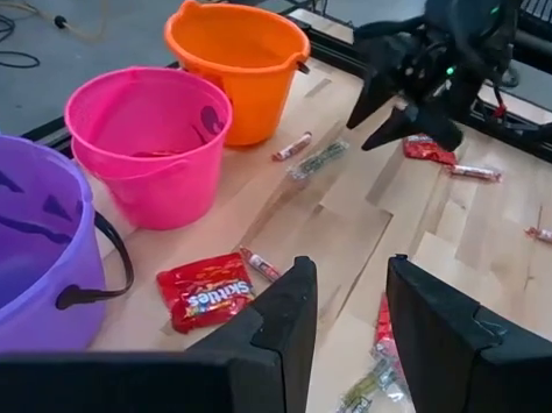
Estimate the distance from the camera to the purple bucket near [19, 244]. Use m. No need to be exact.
Roughly 0.33 m.

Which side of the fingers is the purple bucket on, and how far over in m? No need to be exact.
Something like 0.27 m to the left.

